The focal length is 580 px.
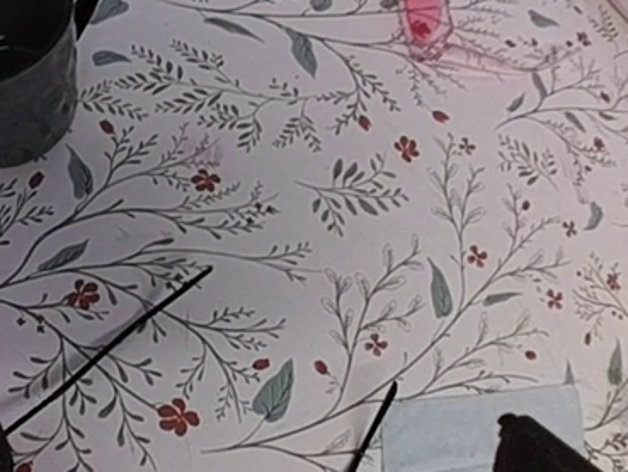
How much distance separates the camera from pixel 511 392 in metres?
0.319

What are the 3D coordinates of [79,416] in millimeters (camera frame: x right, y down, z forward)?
(-108, 88, 251)

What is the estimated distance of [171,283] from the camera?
28.7 cm

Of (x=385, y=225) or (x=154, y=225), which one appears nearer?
(x=154, y=225)

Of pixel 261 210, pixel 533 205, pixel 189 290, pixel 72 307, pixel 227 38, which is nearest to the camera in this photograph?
pixel 72 307

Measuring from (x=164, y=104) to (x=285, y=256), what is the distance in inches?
4.39

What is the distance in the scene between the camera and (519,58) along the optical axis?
1.370 ft

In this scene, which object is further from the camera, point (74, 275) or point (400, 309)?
point (400, 309)

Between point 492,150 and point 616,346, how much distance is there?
0.158m

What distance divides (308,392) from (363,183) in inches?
4.91

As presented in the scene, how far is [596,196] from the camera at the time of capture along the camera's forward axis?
391 mm

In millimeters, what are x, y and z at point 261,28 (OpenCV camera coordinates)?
(-33, -134, 358)

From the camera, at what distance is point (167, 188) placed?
0.303 metres

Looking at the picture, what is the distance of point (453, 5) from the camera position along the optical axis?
418 mm

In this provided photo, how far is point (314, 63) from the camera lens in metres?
0.359

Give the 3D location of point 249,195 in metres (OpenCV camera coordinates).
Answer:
(-0.035, -0.022, 0.315)

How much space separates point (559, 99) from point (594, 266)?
0.133m

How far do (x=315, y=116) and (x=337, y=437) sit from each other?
0.184m

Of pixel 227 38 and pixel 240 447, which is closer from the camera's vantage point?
pixel 240 447

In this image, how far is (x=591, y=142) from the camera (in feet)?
1.344

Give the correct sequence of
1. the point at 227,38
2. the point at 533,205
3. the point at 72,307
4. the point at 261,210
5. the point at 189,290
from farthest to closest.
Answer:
the point at 533,205, the point at 227,38, the point at 261,210, the point at 189,290, the point at 72,307

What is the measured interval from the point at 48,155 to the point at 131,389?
0.133 m

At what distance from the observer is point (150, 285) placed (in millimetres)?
283
